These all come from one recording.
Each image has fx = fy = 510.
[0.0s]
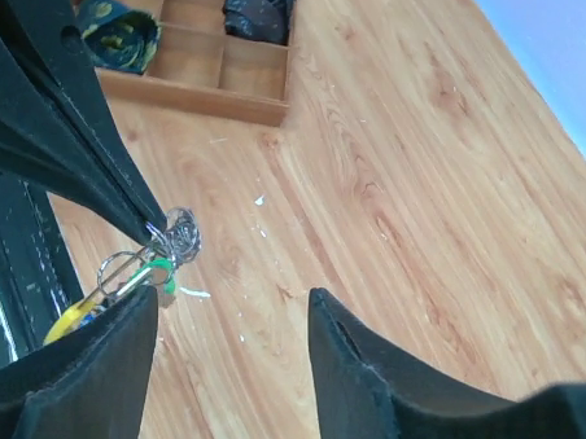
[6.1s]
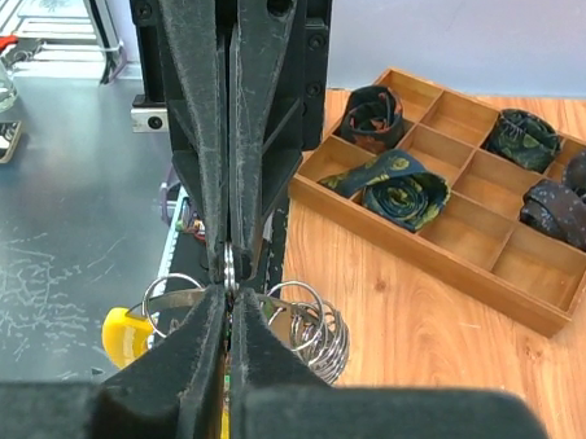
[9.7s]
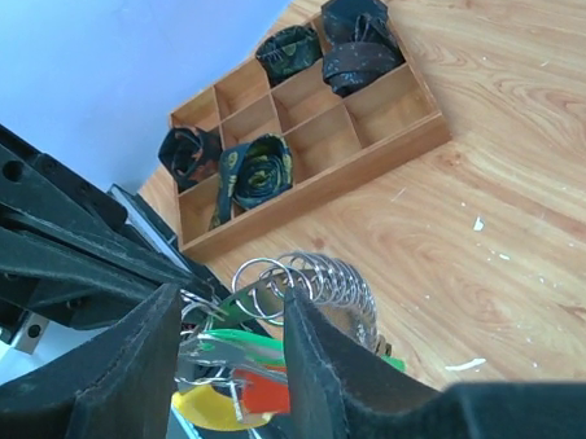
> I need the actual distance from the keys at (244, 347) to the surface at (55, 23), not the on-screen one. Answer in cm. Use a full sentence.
In the real scene, the keys at (244, 347) and the surface at (55, 23) are separated by 67.0 centimeters, point to point.
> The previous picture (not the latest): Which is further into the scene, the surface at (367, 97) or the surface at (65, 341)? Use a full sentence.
Of the surface at (367, 97) and the surface at (65, 341), the more remote from the camera is the surface at (367, 97).
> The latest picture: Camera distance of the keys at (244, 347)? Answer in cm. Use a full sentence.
Measured from the camera, the keys at (244, 347) is 17.4 centimeters away.
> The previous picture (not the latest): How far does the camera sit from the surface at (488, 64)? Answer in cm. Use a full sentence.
In camera coordinates, the surface at (488, 64) has a depth of 82.3 centimeters.
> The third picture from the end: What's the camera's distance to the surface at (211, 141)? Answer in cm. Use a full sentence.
The z-distance from the camera to the surface at (211, 141) is 62.3 centimeters.
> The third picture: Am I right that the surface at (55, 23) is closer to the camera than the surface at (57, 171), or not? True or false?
false
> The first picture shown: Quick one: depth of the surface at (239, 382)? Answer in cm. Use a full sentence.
In camera coordinates, the surface at (239, 382) has a depth of 52.4 centimeters.
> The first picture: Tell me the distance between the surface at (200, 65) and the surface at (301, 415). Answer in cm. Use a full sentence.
The segment joining the surface at (200, 65) and the surface at (301, 415) has a length of 44.5 centimeters.
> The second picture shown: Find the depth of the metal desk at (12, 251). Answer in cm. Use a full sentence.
From the lens, the metal desk at (12, 251) is about 61.4 centimeters away.
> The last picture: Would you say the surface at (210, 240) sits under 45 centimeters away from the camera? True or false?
false
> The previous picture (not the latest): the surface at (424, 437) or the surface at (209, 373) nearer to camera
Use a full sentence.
Of the surface at (424, 437) and the surface at (209, 373), the shallower in depth is the surface at (424, 437).
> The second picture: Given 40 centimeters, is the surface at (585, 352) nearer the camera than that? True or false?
false
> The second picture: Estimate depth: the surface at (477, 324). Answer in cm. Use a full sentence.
The range from the camera to the surface at (477, 324) is 57.0 centimeters.
